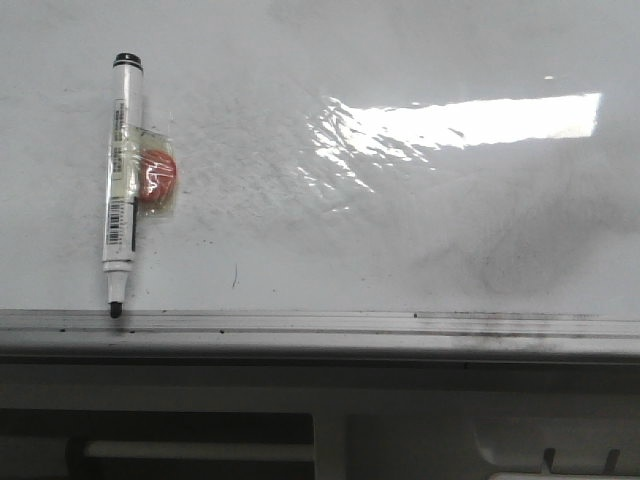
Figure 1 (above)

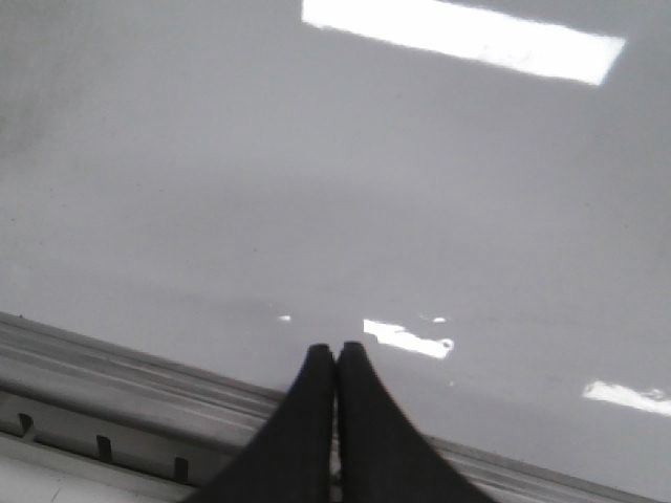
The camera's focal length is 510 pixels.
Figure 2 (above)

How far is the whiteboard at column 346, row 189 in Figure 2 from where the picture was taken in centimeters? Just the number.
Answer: 18.6
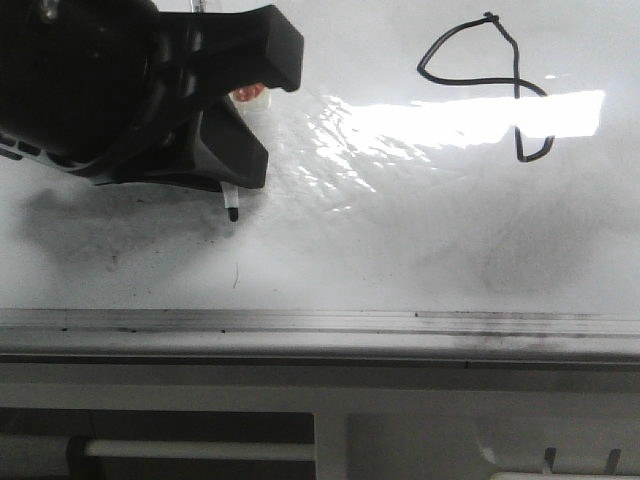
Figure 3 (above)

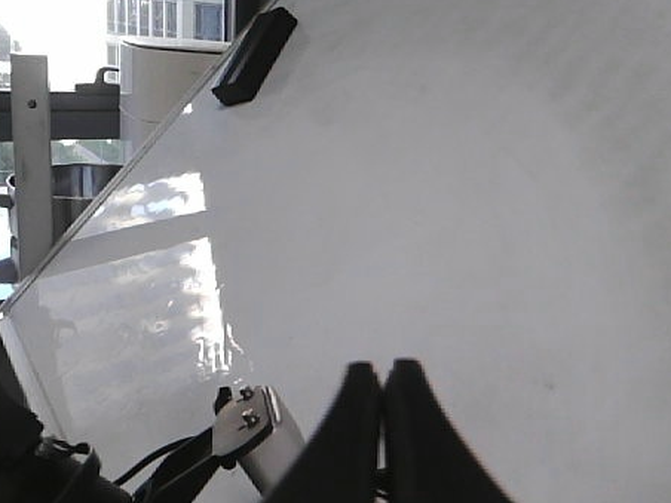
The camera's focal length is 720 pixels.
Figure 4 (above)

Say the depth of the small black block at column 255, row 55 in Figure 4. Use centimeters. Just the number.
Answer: 76.2
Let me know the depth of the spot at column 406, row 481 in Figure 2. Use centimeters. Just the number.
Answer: 6.3
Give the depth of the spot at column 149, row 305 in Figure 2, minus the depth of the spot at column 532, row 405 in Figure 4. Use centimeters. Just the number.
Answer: -18.6
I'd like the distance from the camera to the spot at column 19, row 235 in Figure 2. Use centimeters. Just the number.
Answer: 18.1
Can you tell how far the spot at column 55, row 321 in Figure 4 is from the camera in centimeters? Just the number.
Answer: 77.4
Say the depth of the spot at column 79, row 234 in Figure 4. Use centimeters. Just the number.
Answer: 86.5
